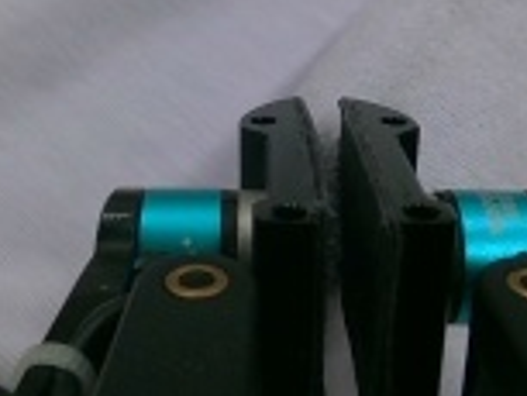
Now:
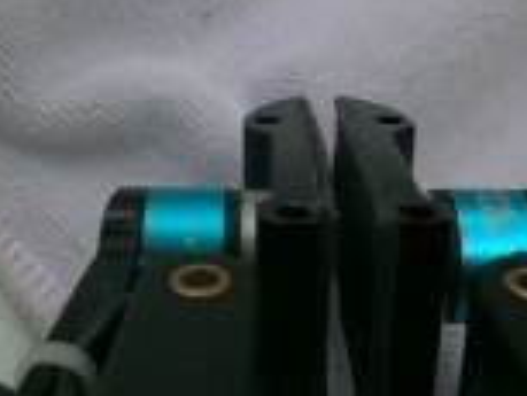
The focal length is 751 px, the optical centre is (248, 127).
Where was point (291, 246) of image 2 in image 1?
on the gripper
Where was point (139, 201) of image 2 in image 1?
on the gripper
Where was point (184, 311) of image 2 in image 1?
on the gripper
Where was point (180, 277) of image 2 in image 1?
on the gripper
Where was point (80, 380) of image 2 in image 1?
on the gripper
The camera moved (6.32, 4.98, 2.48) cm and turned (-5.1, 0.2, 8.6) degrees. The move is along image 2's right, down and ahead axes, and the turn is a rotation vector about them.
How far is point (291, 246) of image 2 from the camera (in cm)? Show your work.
Same point in image 1: it moves with the camera, so can't triangulate
Estimated depth ≈ 7.8 cm
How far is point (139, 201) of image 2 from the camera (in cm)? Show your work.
Same point in image 1: it moves with the camera, so can't triangulate
Estimated depth ≈ 8.5 cm
